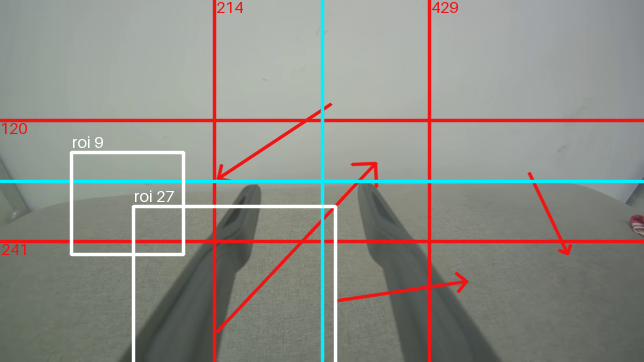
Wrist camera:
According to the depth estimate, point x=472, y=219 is 14.2 inches from the camera.
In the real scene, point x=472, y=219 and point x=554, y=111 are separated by 21.2 inches, point to point.
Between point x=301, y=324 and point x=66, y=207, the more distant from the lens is point x=66, y=207.
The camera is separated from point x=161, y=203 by 14.7 inches.
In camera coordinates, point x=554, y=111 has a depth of 25.1 inches.
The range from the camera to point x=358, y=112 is 21.8 inches.
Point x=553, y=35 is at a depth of 21.4 inches.
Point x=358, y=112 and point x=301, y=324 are 17.5 inches apart.
